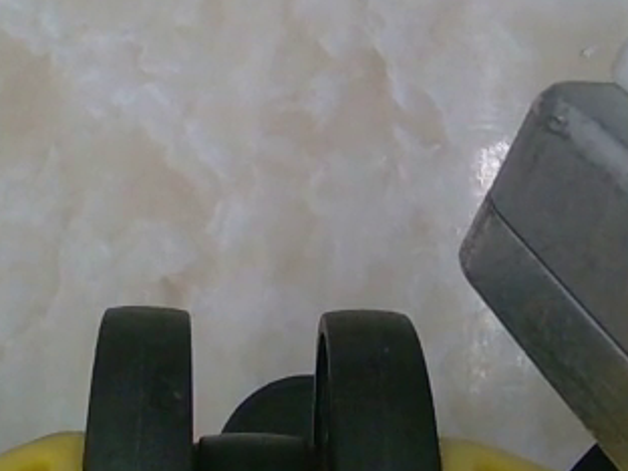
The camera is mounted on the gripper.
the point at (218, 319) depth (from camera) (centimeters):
29.3
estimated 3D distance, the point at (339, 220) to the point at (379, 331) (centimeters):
19.7
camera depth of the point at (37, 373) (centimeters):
29.8
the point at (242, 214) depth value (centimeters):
30.2
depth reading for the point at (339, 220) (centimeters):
29.6
